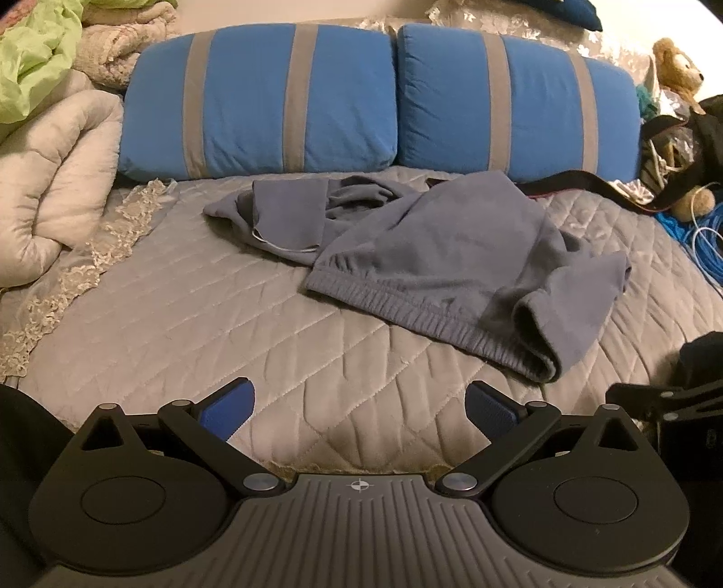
distance camera to the black strap @ x=588, y=186 - 534 mm
camera range to the surface at x=477, y=34 - 491 mm
depth order the surface at x=429, y=117 vs the grey quilted bed @ x=204, y=326 - farther - the surface at x=429, y=117
